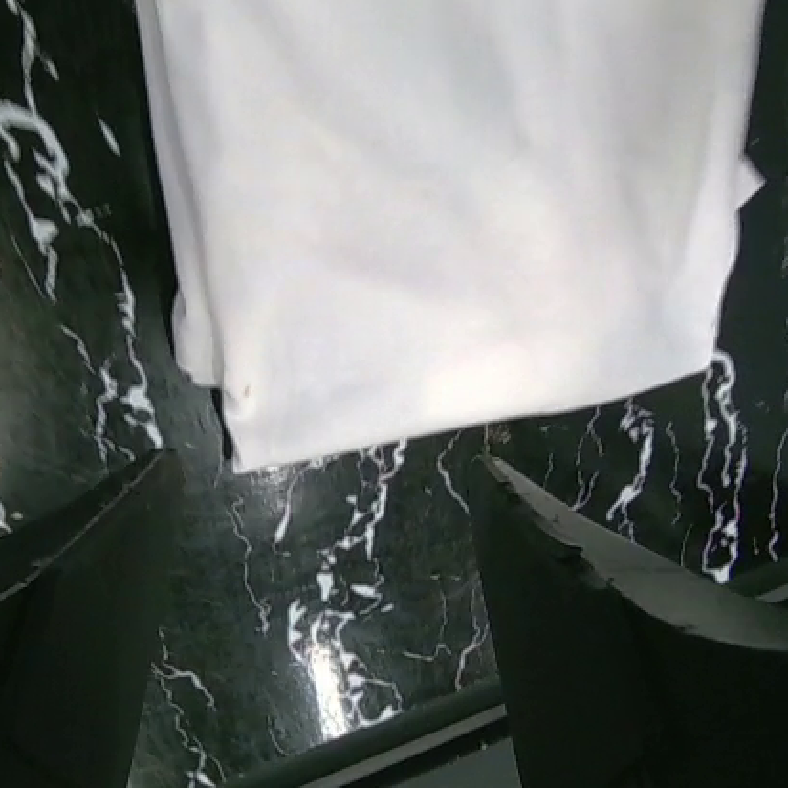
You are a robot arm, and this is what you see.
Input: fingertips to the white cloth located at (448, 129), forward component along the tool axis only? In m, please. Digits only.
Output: 0.158
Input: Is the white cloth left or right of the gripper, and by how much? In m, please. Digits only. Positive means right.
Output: 0.042
